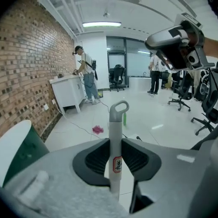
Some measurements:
Looking at this photo, what's the depth of the spot at 72,58? Reply in plain English.
=> Approximately 6.3 feet.
The spot at 106,52: how much farther than the spot at 64,56? Reply in plain English.
=> The gap is 2.9 feet.
does the spot at 112,88 exceed 5 feet in distance from the camera
True or false?
=> True
Between the spot at 75,115 and the spot at 140,69, how much farther out is the latter? Reply in plain English.
=> by 5.0 feet
Measure how far the spot at 134,74 and the spot at 140,69 are from each other. Reply in plain English.
=> That's roughly 1.6 feet.
Distance, the spot at 64,56 to the spot at 72,58? Reply in plain English.
=> It's about 2.2 feet.
Guess how far the spot at 134,74 is from the lens. Reply in plain English.
=> Looks like 9.9 feet.
